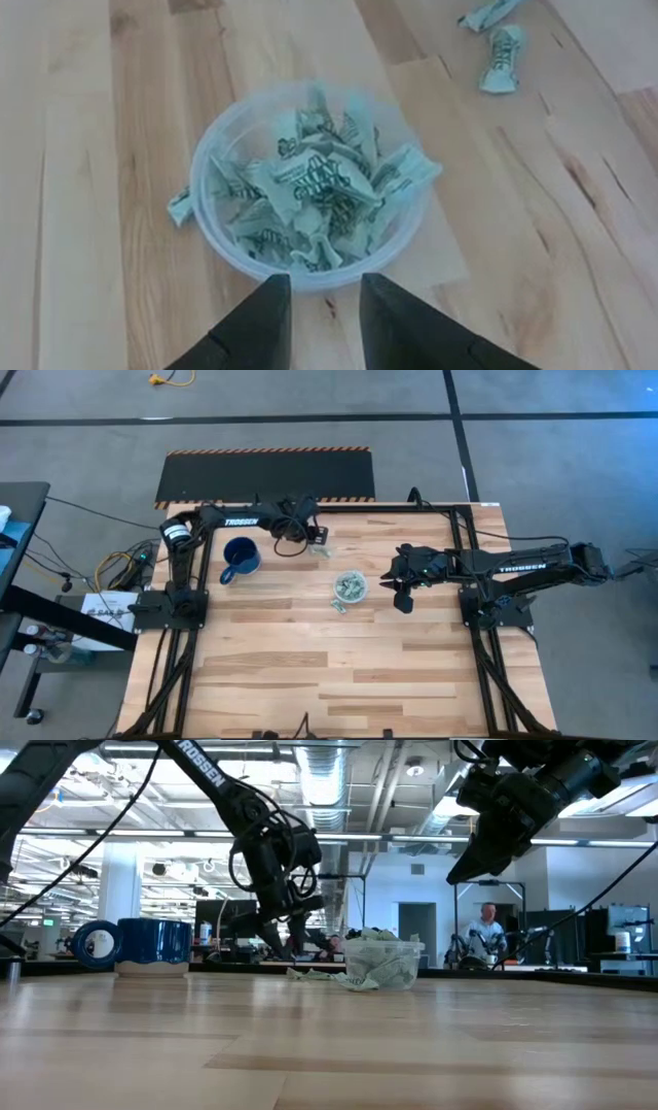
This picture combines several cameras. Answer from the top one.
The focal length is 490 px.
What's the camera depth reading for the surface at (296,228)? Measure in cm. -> approx. 21.0 cm
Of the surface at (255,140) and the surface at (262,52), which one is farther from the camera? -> the surface at (262,52)
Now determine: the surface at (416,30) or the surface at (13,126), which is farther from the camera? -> the surface at (416,30)
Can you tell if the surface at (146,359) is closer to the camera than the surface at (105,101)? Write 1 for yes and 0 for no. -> 1
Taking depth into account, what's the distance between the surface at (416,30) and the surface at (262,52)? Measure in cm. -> approx. 10.5 cm
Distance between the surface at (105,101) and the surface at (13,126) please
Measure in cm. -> approx. 6.0 cm
